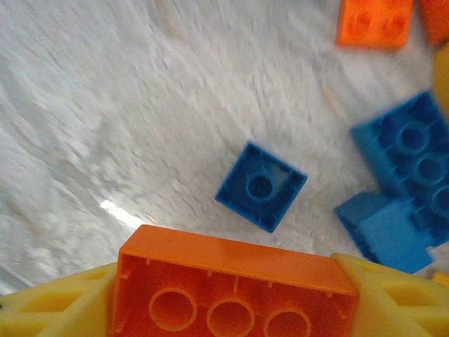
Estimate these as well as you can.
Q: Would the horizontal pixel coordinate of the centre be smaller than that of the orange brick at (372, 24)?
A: Yes
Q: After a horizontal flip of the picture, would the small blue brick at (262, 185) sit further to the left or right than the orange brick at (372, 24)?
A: Right
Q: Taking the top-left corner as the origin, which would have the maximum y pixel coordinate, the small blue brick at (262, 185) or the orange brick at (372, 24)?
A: The small blue brick
